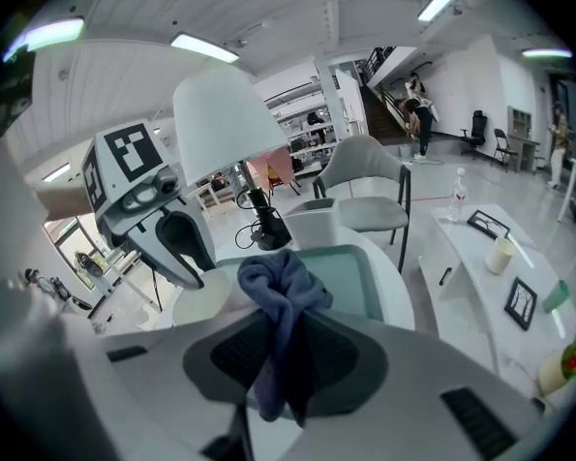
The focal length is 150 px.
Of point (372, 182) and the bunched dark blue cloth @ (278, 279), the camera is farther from point (372, 182).
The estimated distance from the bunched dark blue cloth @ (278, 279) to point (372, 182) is 260.2 cm.
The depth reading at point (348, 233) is 28.3 cm.
